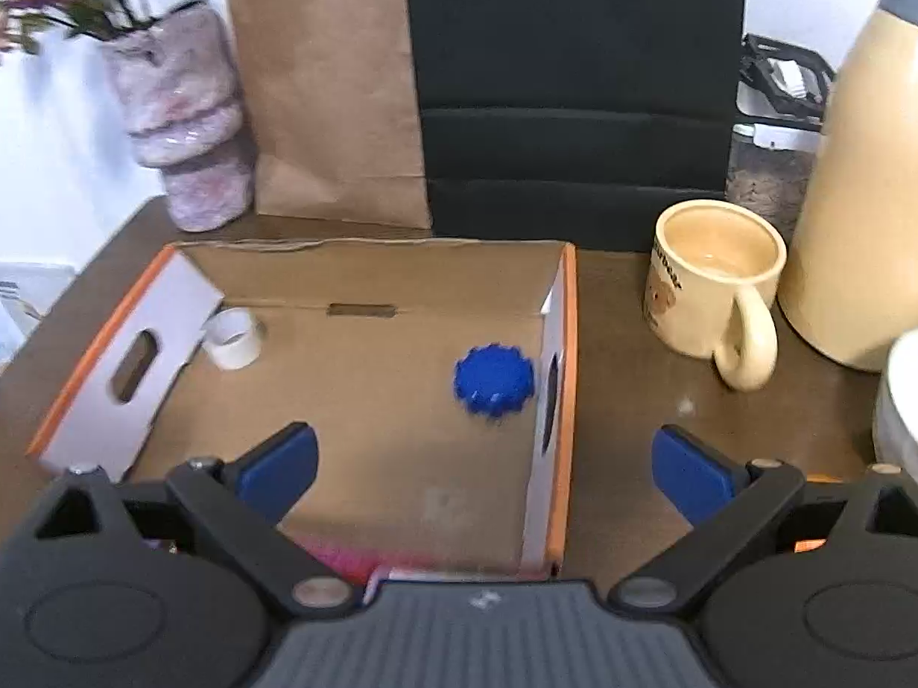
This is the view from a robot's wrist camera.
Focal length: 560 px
Q: gripper aperture needed for the blue gear knob at pixel column 495, row 378 in centimeters? Number only.
A: 5.3
Q: What's the straight distance from the blue gear knob at pixel column 495, row 378 over to the cardboard box at pixel column 366, row 325 in centimeters? Number only.
A: 12.4
Q: The yellow mug at pixel column 739, row 254 — depth in centimeters? Number only.
A: 38.6
